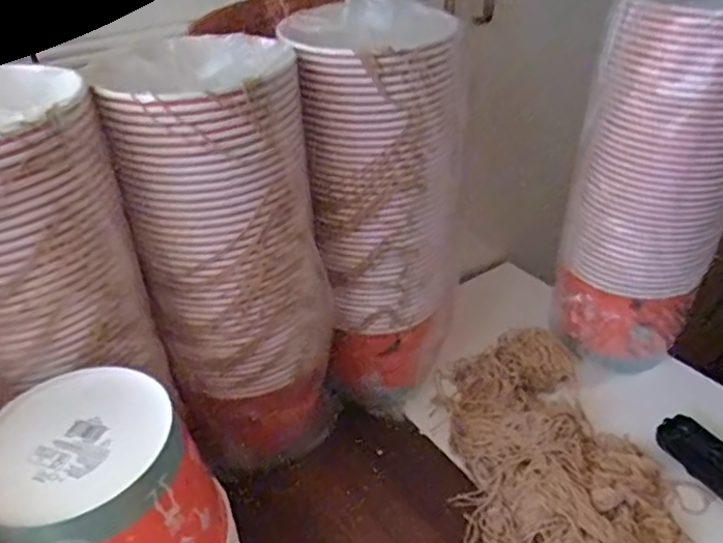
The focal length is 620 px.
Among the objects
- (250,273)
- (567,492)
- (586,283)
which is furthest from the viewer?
(586,283)

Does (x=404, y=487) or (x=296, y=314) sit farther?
(x=404, y=487)

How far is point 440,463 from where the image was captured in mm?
691

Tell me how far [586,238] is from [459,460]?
0.29m

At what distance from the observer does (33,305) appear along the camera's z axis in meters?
0.43

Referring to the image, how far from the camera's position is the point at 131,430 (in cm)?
41.7

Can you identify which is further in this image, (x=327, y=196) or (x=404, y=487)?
(x=404, y=487)

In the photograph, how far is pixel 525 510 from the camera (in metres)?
0.59

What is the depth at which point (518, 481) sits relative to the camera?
619mm

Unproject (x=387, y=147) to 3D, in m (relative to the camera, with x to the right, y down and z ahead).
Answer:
(0.023, -0.109, 0.545)

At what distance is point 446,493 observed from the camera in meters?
0.66

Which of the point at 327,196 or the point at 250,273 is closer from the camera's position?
the point at 250,273

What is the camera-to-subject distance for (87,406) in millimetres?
436

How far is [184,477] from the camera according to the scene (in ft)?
1.40

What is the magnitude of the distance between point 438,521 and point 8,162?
0.50 meters

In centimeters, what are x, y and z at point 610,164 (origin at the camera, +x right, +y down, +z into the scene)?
(26.7, -11.5, 66.1)

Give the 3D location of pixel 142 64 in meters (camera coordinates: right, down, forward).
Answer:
(-0.184, -0.173, 0.517)

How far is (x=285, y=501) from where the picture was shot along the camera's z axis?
24.52 inches

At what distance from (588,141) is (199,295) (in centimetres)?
43.5

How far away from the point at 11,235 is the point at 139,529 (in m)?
0.21

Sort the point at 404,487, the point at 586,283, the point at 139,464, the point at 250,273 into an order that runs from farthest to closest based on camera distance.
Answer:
the point at 586,283 > the point at 404,487 > the point at 250,273 > the point at 139,464

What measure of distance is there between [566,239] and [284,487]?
0.42m

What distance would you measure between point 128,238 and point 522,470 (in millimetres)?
436
